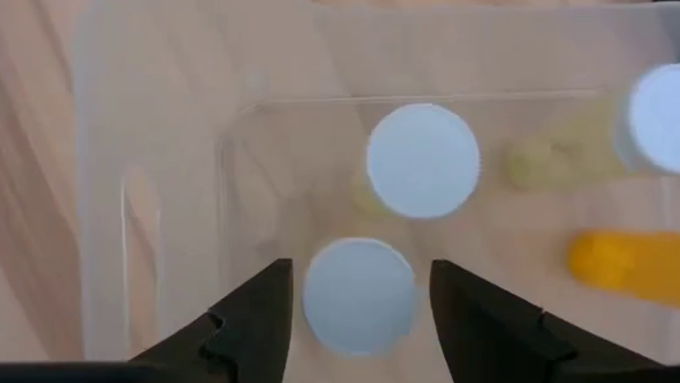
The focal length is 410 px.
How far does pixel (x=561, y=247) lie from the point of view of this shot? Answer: It's 16.6cm away.
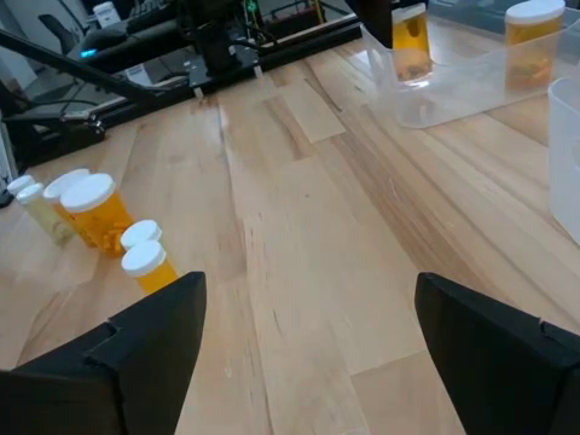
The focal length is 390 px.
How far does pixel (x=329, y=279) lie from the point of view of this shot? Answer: It's 26.7cm away.
